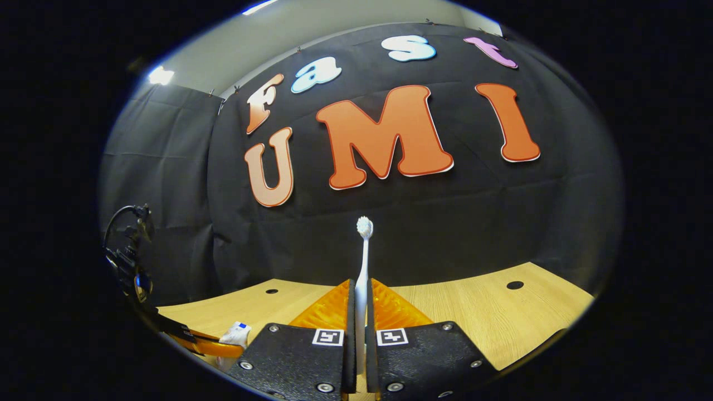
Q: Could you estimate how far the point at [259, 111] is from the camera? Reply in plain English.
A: The estimated depth of the point at [259, 111] from the camera is 24.7 inches.
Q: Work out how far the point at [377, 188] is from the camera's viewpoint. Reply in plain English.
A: The depth of the point at [377, 188] is 20.4 inches.
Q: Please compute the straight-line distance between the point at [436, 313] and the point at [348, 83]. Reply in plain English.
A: The distance of the point at [436, 313] from the point at [348, 83] is about 32.5 inches.
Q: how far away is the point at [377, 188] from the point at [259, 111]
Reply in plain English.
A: The vector from the point at [259, 111] to the point at [377, 188] has a length of 26.8 inches.
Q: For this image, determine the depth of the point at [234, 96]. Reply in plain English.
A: The distance from the camera to the point at [234, 96] is 27.5 inches.
